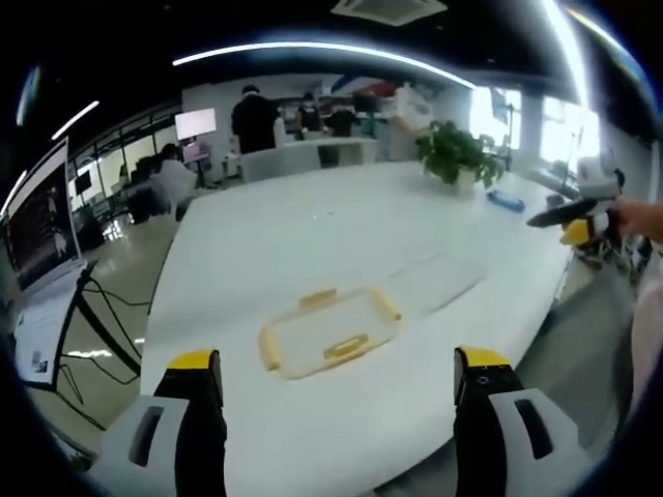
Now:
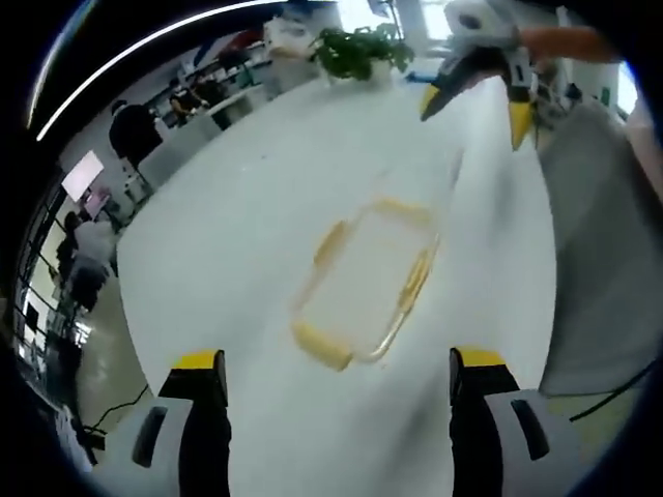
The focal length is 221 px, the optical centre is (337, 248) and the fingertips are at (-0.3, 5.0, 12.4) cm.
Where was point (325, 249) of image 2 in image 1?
[313, 299]
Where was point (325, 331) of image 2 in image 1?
[276, 345]
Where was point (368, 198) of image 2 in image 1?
[373, 283]
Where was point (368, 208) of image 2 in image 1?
[365, 290]
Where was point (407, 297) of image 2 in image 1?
[332, 356]
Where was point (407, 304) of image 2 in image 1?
[330, 361]
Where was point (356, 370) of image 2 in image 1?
[276, 377]
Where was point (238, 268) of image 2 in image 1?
[259, 278]
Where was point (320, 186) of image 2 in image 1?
[348, 257]
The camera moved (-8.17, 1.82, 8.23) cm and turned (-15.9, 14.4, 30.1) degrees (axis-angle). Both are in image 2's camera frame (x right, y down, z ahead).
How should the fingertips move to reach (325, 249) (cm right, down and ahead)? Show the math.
Match in image 1: (313, 299)
Lens distortion: small
Without the rotation = (313, 299) rotated by (15.9, -14.4, -30.1) degrees = (272, 260)
Shift in x = 272 − 325 = -53 px
Pixels from centre = 272 − 337 = -65 px
Depth = (focal length × move right − pixels from centre × move ahead) ÷ shift = (221 × (-8.17) − (-65) × 8.23) ÷ (-53) = (-1805.57 − (-534.95)) ÷ (-53) = -1270.62 ÷ (-53) = 24.0 cm
Right of the camera = (x − centre x) × depth ÷ focal length = (325 − 337) × 24.0 ÷ 221 = -1.3 cm
Down from the camera = (y − centre y) × depth ÷ focal length = (249 − 248) × 24.0 ÷ 221 = 0.1 cm
Offset = (right, down, depth) − fingertips = (-1.3, 0.1, 24.0) − (-0.3, 5.0, 12.4) = (-1.0, -4.9, 11.6) cm
Between the fingers? no
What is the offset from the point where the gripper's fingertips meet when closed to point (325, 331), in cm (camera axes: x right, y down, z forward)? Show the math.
Match in image 1: (276, 345)
Lens distortion: small
Without the rotation = (276, 345) rotated by (15.9, -14.4, -30.1) degrees = (265, 315)
Shift in x = 265 − 325 = -60 px
Pixels from centre = 265 − 337 = -72 px
Depth = (focal length × move right − pixels from centre × move ahead) ÷ shift = (221 × (-8.17) − (-72) × 8.23) ÷ (-60) = (-1805.57 − (-592.56)) ÷ (-60) = -1213.01 ÷ (-60) = 20.2 cm
Right of the camera ≈ -1.2 cm
Down from the camera ≈ 8.1 cm
Offset = (right, down, depth) − fingertips = (-1.2, 8.1, 20.2) − (-0.3, 5.0, 12.4) = (-0.9, 3.1, 7.8) cm
Between the fingers? no
